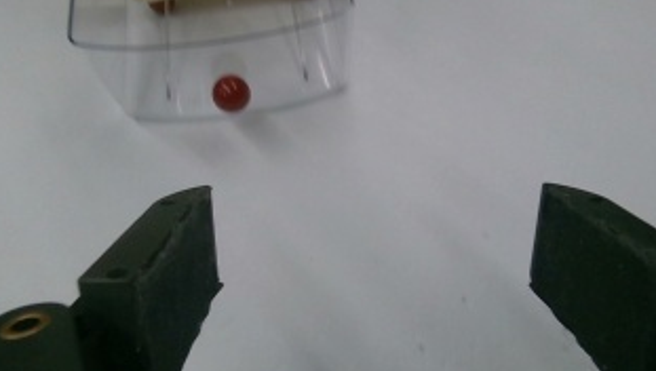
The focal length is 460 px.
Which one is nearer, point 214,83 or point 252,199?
point 252,199

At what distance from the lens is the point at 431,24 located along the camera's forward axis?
0.289m

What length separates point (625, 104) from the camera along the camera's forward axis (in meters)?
0.243

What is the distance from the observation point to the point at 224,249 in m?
0.200

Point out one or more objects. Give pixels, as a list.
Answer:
- clear drawer [205,43]

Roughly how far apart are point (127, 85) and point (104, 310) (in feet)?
0.752

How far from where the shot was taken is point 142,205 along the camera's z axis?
214 millimetres

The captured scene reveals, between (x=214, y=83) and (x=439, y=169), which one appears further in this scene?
(x=214, y=83)

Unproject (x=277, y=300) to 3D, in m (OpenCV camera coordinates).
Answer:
(-0.020, 0.046, 0.185)

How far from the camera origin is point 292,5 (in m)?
0.304

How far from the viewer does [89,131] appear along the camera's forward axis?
244mm

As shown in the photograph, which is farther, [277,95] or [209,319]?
[277,95]

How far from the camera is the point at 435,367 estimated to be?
0.551 feet

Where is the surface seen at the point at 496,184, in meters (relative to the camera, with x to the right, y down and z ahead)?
(0.080, -0.001, 0.215)

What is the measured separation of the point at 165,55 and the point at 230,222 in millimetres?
131

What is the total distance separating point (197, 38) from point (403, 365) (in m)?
0.227

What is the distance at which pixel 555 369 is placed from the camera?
16.6cm

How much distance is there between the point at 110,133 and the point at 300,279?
0.133 metres
